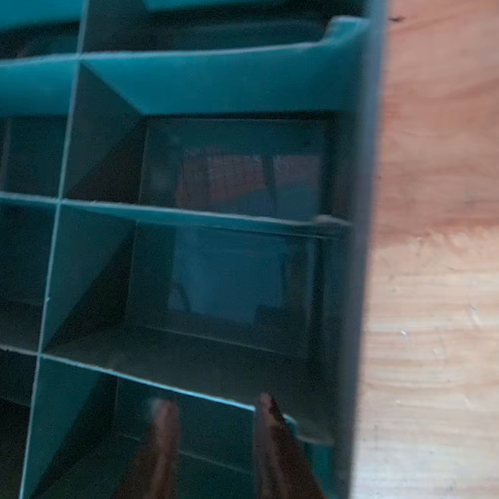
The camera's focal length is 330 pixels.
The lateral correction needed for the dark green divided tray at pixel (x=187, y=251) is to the left.
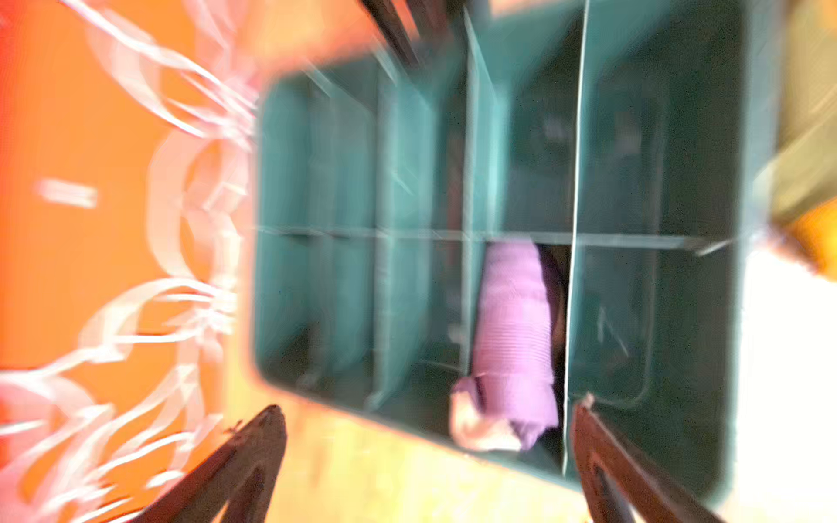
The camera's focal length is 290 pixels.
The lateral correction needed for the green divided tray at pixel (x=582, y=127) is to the right.
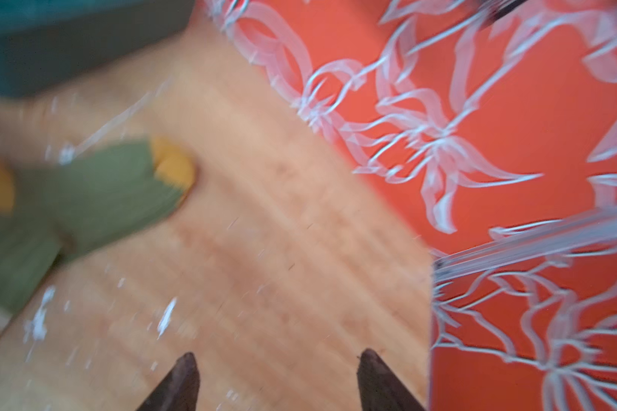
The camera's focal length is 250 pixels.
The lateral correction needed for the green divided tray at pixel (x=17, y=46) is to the left.
